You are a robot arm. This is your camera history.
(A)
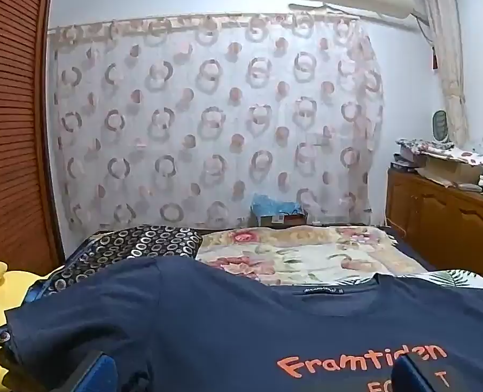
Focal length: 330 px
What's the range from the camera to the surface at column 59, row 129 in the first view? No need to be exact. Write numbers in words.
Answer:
six feet
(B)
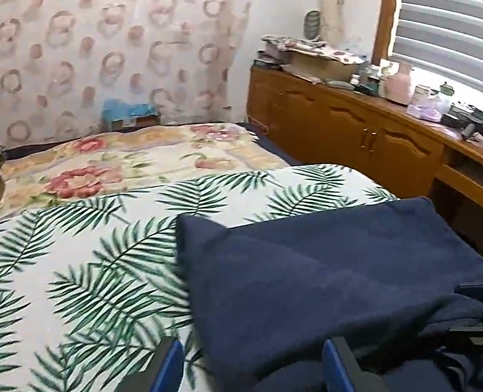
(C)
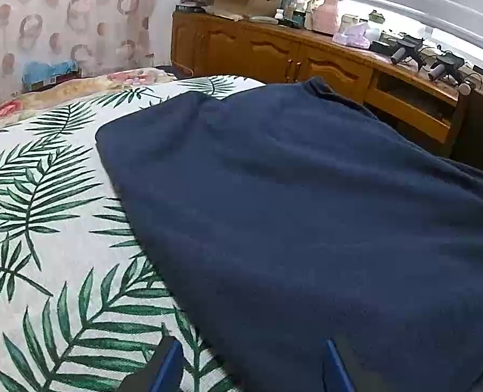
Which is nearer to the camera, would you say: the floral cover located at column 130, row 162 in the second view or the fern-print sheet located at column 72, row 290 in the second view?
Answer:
the fern-print sheet
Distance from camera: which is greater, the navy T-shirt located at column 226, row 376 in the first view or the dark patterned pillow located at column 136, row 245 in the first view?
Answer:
the dark patterned pillow
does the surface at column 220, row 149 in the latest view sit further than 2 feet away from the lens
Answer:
no
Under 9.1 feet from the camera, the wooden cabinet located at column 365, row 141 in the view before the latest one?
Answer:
yes
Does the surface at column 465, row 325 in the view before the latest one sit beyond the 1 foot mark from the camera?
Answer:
no
